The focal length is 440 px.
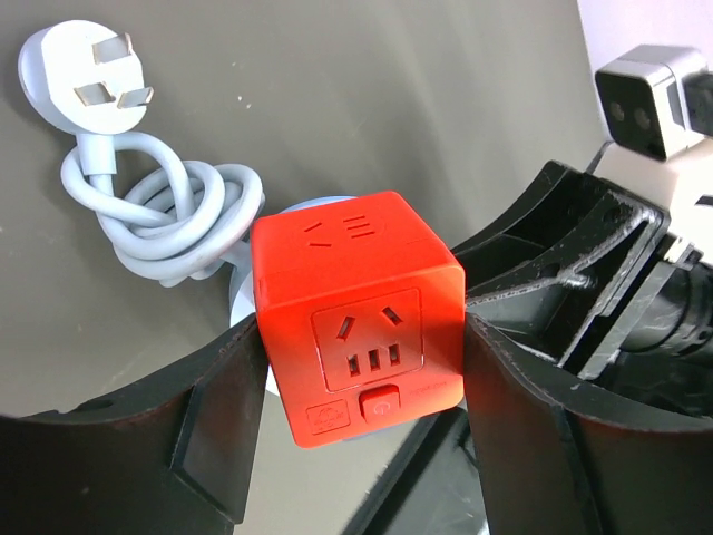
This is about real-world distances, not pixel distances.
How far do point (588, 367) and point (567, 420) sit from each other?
6.10 inches

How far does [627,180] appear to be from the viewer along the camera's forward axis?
0.201 metres

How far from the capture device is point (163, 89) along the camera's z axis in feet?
0.600

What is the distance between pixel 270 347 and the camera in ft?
0.388

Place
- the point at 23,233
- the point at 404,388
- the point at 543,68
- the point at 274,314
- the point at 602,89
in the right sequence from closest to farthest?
the point at 274,314 → the point at 404,388 → the point at 23,233 → the point at 602,89 → the point at 543,68

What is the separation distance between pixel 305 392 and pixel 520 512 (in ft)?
0.210

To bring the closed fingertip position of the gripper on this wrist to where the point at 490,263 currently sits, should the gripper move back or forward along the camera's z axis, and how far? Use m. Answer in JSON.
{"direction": "forward", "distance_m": 0.062}

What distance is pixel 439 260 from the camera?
122 millimetres

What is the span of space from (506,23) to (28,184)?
1.095 ft

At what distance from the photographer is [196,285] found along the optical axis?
20.2 cm

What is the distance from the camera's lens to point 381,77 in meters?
0.259

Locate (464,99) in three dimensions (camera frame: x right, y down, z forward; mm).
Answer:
(73, -121, 311)

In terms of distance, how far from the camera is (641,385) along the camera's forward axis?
292mm

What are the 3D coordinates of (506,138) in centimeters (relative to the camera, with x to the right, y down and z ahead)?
(11.7, -10.5, 35.1)

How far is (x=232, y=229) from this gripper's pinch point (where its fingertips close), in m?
0.059

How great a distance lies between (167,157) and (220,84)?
54mm

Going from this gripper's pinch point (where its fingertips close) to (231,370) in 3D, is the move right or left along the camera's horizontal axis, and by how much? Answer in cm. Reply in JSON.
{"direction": "left", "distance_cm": 3.2}

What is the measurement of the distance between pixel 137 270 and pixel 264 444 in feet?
0.414

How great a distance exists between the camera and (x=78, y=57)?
0.474ft

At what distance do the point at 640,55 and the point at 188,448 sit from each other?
0.751 ft

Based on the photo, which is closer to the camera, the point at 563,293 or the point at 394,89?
the point at 563,293

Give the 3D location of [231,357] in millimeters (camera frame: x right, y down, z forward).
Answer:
(-32, 21, 104)

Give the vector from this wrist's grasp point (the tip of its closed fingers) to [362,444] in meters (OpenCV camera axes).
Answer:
(-0.001, 0.097, 0.136)

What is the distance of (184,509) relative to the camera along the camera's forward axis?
0.259ft

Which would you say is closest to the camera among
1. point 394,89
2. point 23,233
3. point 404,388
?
point 404,388

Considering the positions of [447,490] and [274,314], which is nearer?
[274,314]

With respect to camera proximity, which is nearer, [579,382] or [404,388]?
[579,382]
